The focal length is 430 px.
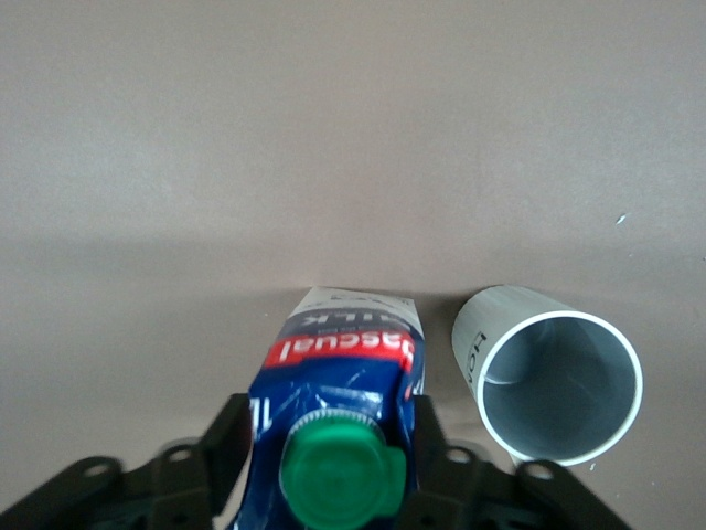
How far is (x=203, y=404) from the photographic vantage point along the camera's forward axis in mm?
328

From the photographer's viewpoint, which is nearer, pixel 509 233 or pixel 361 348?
pixel 361 348

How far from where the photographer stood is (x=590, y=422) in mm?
234

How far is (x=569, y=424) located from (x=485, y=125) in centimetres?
19.6

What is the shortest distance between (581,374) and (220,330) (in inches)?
9.78

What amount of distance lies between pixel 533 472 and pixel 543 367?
215 millimetres

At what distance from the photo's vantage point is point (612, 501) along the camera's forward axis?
32.1cm

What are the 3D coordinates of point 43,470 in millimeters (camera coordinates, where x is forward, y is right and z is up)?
(344, -254, -163)

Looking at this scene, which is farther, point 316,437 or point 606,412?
point 606,412

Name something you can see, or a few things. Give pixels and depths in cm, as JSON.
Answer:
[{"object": "milk", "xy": [337, 370], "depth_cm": 15.0}]

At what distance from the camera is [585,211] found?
0.294 metres

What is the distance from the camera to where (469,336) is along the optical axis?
25.6 centimetres

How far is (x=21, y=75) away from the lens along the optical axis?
0.304 meters

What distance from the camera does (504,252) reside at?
0.301 meters

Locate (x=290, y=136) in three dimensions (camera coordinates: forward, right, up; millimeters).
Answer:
(299, -46, 93)

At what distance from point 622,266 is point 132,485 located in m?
0.314

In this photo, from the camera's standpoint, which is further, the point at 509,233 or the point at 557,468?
the point at 509,233

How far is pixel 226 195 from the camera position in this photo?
307 millimetres
